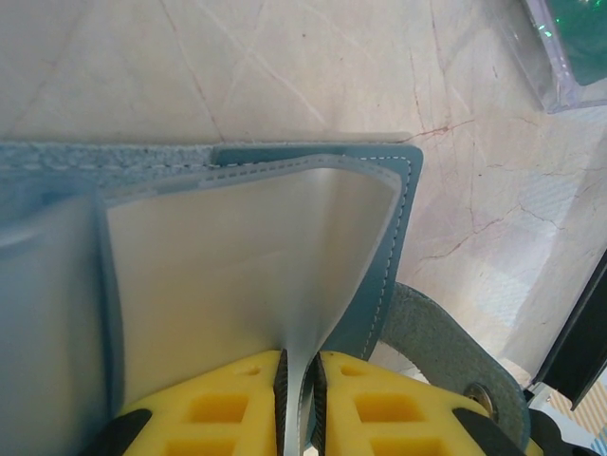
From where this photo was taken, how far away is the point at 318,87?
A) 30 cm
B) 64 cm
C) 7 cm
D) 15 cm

C) 7 cm

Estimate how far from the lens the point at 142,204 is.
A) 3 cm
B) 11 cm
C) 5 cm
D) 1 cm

C) 5 cm

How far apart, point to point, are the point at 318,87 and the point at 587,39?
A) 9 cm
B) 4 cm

A) 9 cm

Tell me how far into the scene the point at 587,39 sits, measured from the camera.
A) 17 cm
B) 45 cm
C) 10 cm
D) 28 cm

C) 10 cm

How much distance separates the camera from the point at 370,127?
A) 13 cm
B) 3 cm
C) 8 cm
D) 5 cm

C) 8 cm

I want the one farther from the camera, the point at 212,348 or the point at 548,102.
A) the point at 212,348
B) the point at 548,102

B) the point at 548,102

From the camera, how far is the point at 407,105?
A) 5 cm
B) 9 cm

B) 9 cm

